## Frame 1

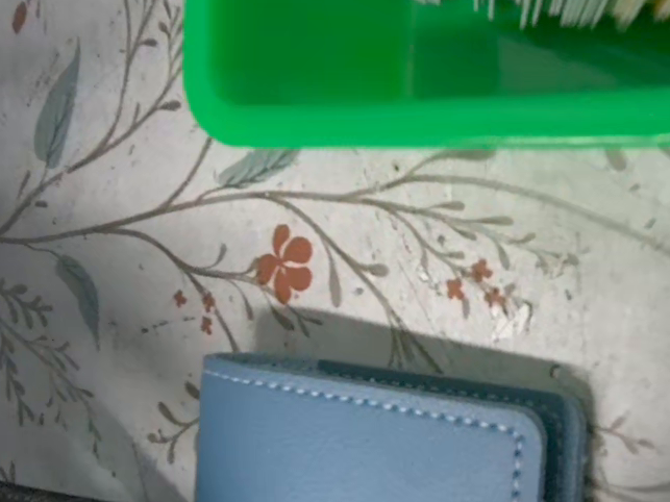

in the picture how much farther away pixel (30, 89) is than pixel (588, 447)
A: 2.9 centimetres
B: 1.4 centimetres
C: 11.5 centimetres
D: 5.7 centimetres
C
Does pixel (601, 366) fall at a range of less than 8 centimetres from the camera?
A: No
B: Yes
A
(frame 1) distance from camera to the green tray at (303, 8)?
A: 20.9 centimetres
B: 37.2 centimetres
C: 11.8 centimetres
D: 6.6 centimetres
C
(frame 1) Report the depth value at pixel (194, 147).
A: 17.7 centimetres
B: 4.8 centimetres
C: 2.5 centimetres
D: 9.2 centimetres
A
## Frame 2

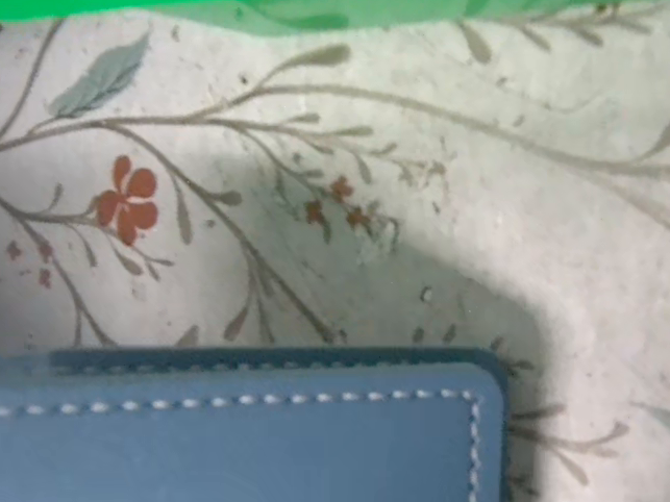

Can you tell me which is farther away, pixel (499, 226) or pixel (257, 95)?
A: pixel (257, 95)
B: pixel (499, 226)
A
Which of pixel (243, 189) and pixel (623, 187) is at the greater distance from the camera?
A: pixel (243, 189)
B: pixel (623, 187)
A
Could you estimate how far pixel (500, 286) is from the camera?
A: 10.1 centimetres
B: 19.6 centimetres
A
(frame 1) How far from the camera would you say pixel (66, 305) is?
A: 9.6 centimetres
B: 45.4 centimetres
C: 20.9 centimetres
C
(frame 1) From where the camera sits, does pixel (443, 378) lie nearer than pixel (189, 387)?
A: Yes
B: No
A
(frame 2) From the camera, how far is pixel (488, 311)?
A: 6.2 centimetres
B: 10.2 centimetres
B
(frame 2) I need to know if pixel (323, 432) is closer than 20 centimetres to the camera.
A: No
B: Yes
B
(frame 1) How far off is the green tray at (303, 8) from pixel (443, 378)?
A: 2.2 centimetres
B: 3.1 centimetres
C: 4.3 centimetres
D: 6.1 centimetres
D
